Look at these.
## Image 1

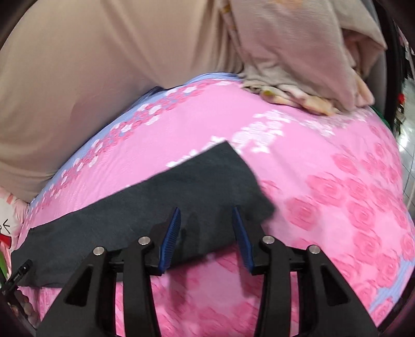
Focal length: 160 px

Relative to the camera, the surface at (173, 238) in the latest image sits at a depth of 9 centimetres.
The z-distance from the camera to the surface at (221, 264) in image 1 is 11 centimetres.
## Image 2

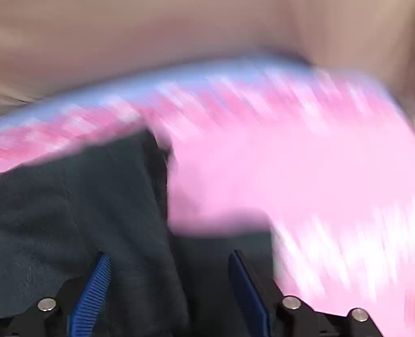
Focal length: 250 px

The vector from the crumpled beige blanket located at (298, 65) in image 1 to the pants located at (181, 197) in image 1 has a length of 33 centimetres.
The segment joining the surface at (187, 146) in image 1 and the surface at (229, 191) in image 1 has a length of 11 centimetres.
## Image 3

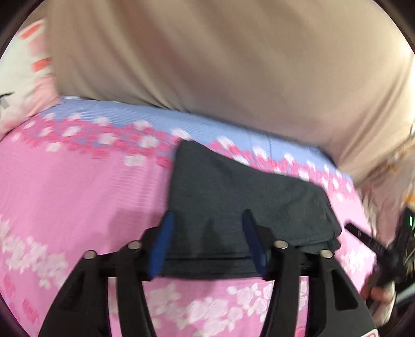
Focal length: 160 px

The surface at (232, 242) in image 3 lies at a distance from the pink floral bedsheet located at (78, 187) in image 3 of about 25 centimetres.
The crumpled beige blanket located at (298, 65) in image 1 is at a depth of 23 centimetres.
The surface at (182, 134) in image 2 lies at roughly 33 centimetres from the camera.
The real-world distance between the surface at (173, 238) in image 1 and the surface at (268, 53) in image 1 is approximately 38 centimetres.
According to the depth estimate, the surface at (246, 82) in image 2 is 42 centimetres from the camera.
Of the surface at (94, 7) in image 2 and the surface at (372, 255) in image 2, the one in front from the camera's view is the surface at (372, 255) in image 2.
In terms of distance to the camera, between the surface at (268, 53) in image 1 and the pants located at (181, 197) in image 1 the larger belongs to the surface at (268, 53) in image 1.
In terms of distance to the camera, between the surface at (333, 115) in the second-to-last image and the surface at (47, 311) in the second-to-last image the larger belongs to the surface at (333, 115) in the second-to-last image.
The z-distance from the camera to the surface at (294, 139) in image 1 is 17 centimetres.
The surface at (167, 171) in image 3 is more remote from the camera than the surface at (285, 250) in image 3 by 21 centimetres.
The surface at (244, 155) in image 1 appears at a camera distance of 18 centimetres.
